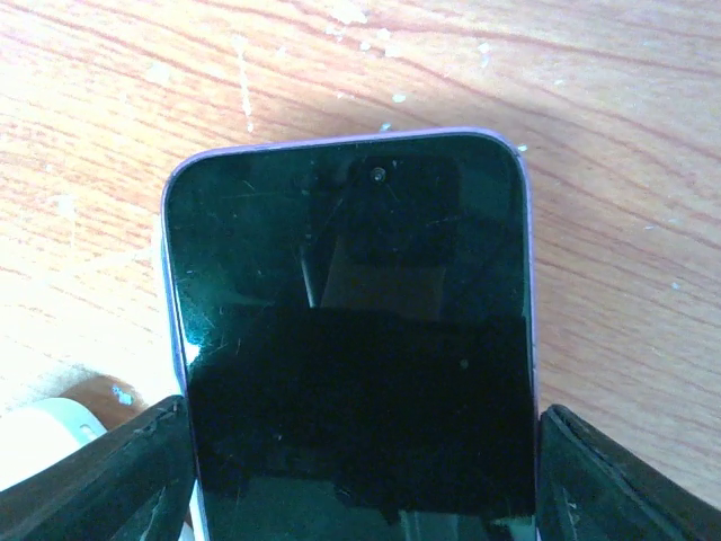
Let me know the depth of the dark phone at pixel (355, 338). Use a full sentence.
The distance from the camera to the dark phone at pixel (355, 338) is 3in.

